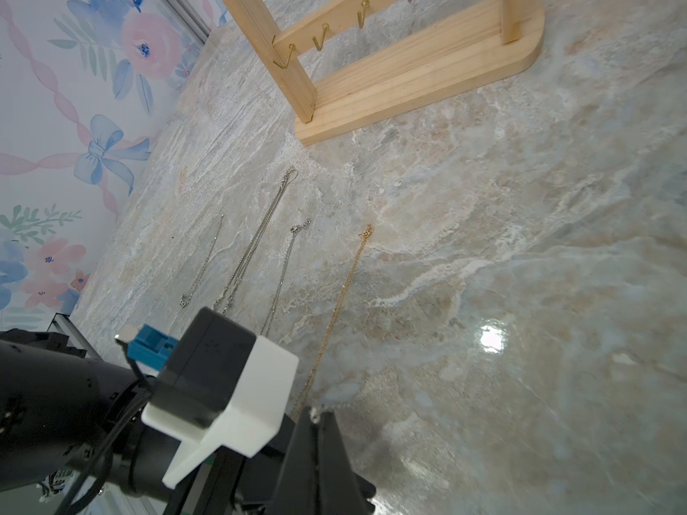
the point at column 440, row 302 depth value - 22.1 cm.
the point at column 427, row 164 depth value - 26.8 cm.
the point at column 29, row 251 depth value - 52.8 cm.
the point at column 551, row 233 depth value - 20.4 cm.
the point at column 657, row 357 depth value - 16.3 cm.
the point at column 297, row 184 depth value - 34.3 cm.
